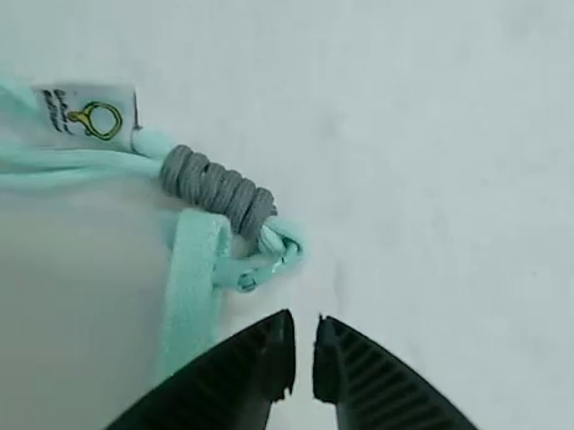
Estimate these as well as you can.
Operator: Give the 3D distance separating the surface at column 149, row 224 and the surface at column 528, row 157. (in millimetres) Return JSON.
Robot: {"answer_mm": 132}
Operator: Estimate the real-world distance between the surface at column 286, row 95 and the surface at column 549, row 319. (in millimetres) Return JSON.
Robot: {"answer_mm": 117}
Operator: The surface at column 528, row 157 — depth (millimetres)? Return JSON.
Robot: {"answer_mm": 190}
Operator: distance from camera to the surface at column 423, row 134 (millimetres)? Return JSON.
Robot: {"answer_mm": 192}
